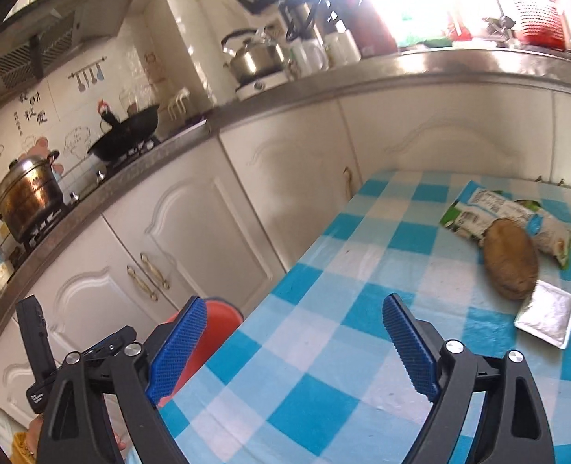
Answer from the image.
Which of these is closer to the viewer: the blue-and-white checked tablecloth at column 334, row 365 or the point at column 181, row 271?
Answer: blue-and-white checked tablecloth at column 334, row 365
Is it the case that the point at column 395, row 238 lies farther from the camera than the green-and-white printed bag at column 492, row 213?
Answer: Yep
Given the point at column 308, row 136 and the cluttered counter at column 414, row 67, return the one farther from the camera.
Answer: point at column 308, row 136
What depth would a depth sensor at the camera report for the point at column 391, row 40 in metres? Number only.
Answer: 0.52
